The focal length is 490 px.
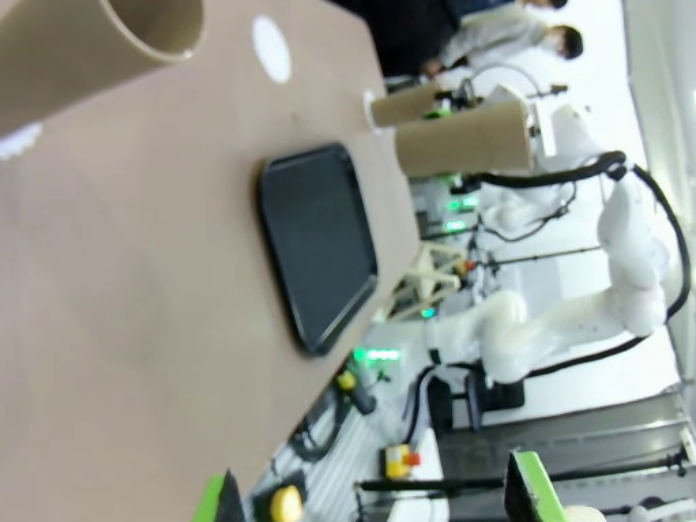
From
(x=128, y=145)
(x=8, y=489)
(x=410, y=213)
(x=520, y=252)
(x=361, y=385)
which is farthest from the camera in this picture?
(x=520, y=252)

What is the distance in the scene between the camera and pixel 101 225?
349 millimetres

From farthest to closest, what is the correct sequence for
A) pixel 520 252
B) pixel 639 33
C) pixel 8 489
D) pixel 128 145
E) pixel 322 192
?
pixel 639 33 > pixel 520 252 > pixel 322 192 > pixel 128 145 > pixel 8 489

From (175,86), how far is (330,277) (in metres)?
0.368

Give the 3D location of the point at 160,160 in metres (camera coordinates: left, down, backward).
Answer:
(0.169, -0.093, -0.422)

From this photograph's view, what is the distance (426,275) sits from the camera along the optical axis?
215.5 cm

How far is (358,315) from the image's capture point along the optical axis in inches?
31.78

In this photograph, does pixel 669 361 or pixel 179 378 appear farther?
pixel 669 361

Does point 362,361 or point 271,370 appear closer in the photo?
point 271,370

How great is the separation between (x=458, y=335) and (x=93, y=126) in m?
0.940

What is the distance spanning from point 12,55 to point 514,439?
14.150ft

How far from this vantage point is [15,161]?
0.278 m

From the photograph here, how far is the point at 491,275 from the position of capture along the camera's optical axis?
9.317 ft

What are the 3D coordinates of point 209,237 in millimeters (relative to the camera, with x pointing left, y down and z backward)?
(137, -24, -477)

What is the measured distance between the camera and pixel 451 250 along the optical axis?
246.3 centimetres

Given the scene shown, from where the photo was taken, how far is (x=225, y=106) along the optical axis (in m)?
0.532

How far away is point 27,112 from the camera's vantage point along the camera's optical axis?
23.6 centimetres

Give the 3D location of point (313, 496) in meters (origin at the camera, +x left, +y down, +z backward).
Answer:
(0.064, 0.451, -0.877)

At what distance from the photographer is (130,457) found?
13.21 inches

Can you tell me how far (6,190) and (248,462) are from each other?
35.0 centimetres

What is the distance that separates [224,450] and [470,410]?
8.471 feet

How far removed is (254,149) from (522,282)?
2429 millimetres

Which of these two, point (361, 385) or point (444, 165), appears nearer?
point (444, 165)
